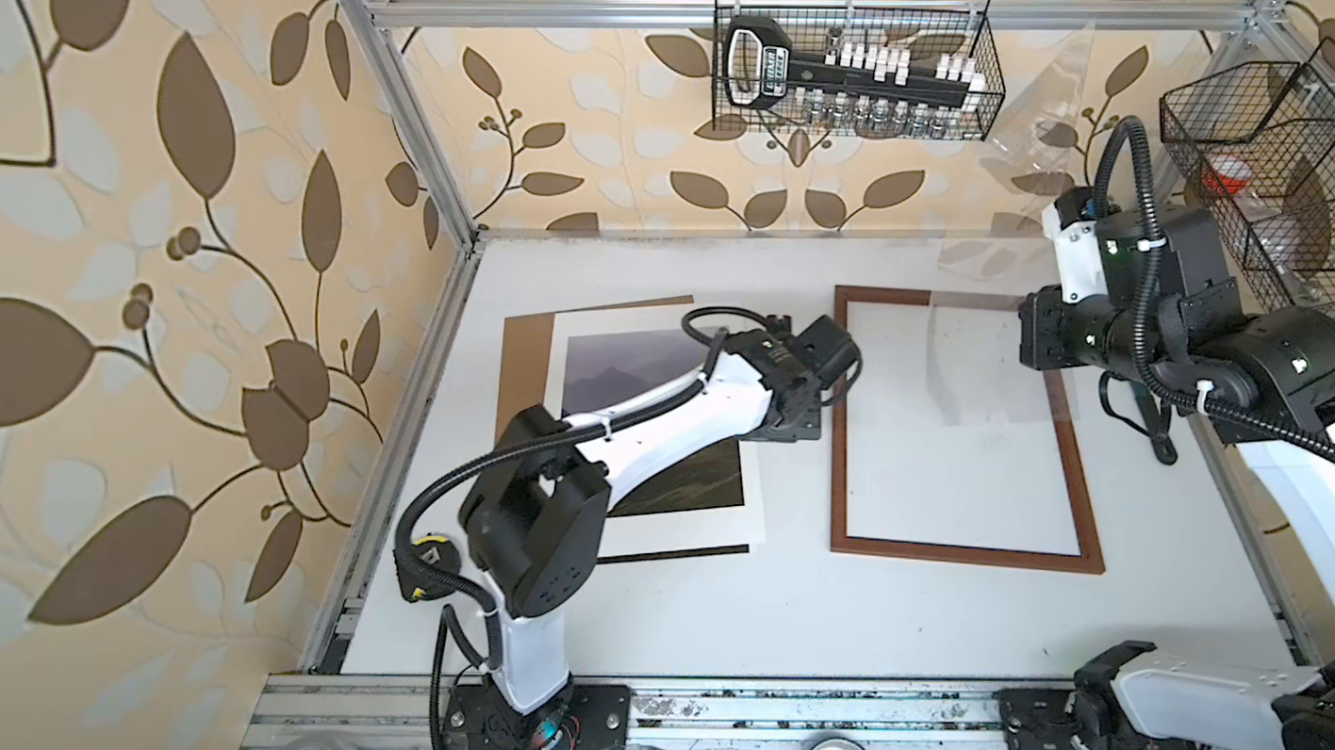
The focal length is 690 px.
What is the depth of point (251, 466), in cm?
75.8
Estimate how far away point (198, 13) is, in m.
0.700
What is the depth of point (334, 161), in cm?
89.8
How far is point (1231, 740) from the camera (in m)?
0.536
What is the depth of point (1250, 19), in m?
0.927
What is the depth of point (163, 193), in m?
0.652
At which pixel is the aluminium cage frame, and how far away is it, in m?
(1245, 20), 0.929 m
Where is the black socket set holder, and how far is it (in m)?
(761, 67), 0.864 m
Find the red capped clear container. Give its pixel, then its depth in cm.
(1227, 170), 89.4 cm
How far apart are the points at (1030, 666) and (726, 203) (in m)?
0.815
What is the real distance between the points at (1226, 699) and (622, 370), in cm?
78.9
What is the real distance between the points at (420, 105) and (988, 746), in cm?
113.6
